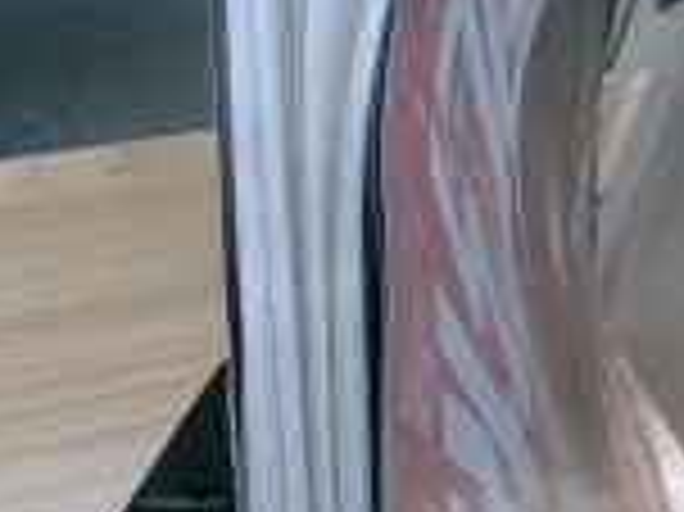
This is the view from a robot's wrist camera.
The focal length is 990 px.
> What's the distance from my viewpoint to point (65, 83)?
1374 mm.
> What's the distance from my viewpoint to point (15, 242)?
369 mm.
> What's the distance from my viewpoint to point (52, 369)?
336 mm.
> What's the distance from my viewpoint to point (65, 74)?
1386 mm.
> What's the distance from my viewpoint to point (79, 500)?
307 mm.
